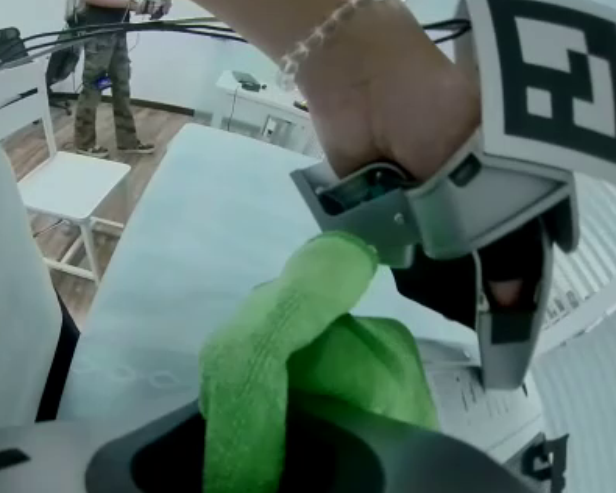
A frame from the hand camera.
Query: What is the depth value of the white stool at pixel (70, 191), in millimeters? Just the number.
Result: 572
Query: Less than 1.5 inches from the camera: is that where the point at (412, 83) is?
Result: Nope
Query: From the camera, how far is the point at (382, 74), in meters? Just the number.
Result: 0.081
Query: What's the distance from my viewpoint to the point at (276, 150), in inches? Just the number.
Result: 18.6
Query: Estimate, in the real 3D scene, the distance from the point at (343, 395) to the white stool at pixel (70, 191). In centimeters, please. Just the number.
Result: 101.8
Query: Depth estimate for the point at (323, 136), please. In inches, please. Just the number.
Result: 4.7
